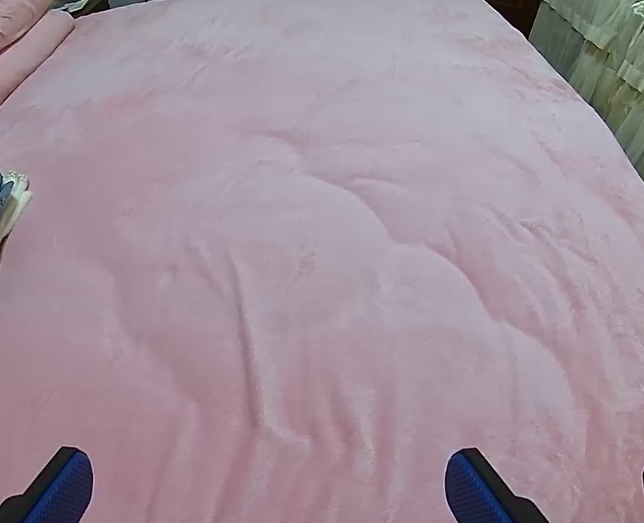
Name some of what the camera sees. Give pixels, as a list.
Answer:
- pink bed (301,251)

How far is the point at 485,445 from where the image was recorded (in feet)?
1.207

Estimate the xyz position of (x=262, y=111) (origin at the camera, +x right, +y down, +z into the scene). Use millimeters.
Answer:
(-91, -251, 669)

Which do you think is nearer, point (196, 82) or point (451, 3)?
point (196, 82)

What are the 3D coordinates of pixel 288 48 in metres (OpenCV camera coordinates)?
(-0.056, -0.464, 0.830)

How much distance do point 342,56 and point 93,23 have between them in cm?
93.8

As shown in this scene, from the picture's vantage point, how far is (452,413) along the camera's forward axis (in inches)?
15.29

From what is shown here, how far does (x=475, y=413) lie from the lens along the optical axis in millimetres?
389

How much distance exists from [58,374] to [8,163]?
0.504 m

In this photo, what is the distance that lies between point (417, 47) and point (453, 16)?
31.2cm

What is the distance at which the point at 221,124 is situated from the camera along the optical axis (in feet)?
2.125

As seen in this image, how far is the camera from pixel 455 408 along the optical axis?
1.283 ft

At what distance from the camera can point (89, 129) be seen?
67.0 centimetres

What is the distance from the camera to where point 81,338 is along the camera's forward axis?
42.3cm

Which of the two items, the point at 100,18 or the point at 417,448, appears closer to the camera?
the point at 417,448

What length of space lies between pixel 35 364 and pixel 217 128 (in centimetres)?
44.3

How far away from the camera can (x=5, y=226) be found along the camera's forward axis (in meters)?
0.528

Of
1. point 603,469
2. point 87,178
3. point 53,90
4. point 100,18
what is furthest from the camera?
point 100,18
